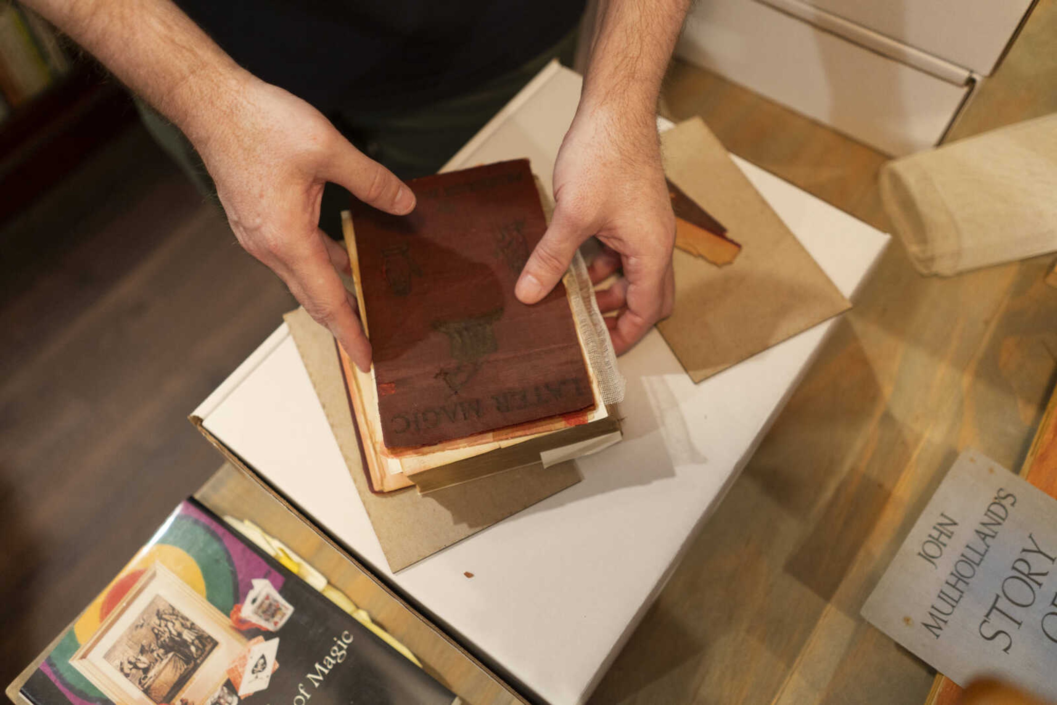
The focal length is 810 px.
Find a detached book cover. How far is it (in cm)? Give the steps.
Position in the image: (463, 310)
Endpoints: (444, 174), (482, 430)
Apparent span = √((482 - 444)² + (430 - 174)²) = 259 px
Physical span ≈ 15.6 cm
Distance = focal length × physical span / apparent span = 810 × 15.6 / 259 = 48.8 cm
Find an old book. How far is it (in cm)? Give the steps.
Position in the image: (495, 441)
Endpoints: (362, 451), (613, 369)
Apparent span = √((613 - 362)² + (451 - 369)²) = 264 px
Physical span ≈ 16.2 cm
Distance = focal length × physical span / apparent span = 810 × 16.2 / 264 = 49.7 cm
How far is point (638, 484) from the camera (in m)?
0.534
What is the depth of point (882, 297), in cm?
71.2
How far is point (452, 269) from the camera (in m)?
0.506
